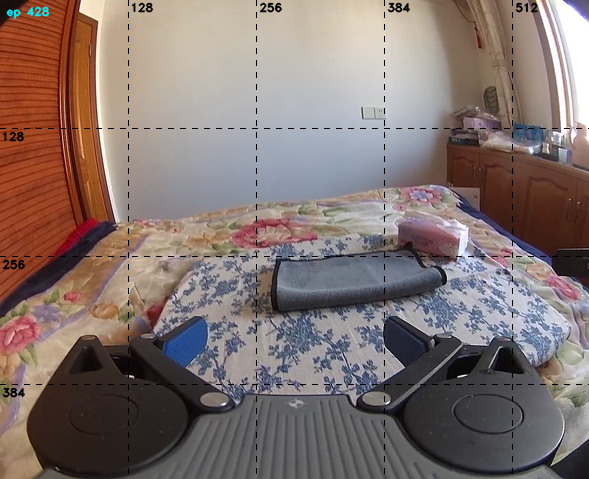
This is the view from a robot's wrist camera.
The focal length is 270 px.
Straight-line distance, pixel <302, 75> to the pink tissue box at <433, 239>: 152 cm.
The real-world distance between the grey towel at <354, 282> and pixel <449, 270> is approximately 21 cm.
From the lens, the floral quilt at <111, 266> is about 63 cm away.
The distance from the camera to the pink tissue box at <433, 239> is 56 cm.
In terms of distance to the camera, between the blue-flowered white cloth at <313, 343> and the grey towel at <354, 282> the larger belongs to the grey towel.
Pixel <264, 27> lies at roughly 136 cm from the camera.
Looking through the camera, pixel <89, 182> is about 141 cm away.
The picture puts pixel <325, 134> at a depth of 170 cm.
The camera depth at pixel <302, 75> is 152 cm.
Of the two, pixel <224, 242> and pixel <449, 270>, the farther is pixel <224, 242>.
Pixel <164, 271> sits 66 cm from the camera.
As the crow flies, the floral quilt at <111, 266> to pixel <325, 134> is 152 cm.
